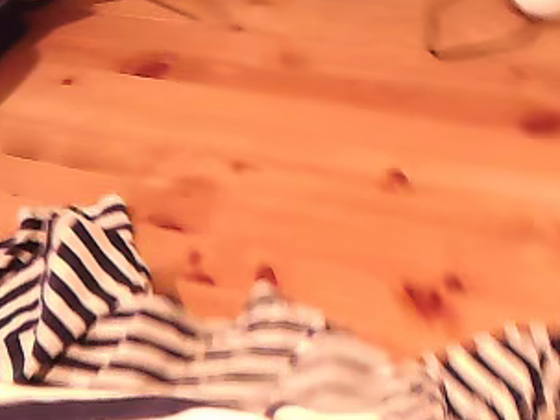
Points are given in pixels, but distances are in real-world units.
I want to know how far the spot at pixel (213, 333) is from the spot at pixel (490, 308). About 215 mm
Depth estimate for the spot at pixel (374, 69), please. About 853 mm
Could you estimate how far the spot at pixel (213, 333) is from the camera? About 656 mm
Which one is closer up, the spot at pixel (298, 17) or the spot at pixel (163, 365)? The spot at pixel (163, 365)
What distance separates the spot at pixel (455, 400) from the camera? About 570 mm
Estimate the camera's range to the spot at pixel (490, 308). About 627 mm
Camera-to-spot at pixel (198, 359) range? About 640 mm
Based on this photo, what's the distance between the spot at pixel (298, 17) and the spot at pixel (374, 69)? About 132 mm
